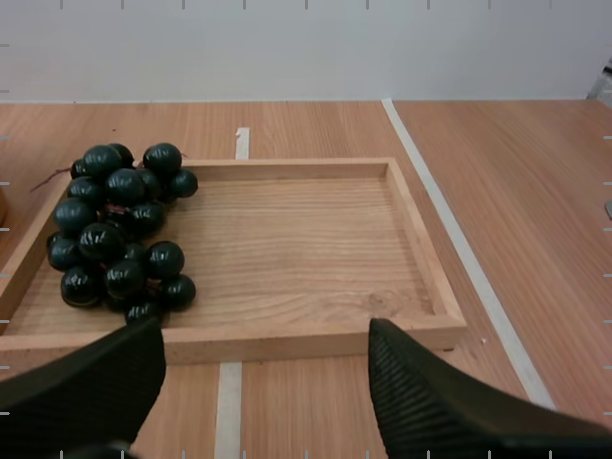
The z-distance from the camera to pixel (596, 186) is 0.333 m.
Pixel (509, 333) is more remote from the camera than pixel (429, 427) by 0.155 m.
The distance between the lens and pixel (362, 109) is 0.419 m.
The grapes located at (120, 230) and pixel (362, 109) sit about 0.301 m from each other.
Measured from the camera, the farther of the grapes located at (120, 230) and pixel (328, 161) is pixel (328, 161).
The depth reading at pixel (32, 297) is 0.221 m.
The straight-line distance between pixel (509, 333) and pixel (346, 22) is 0.326 m.
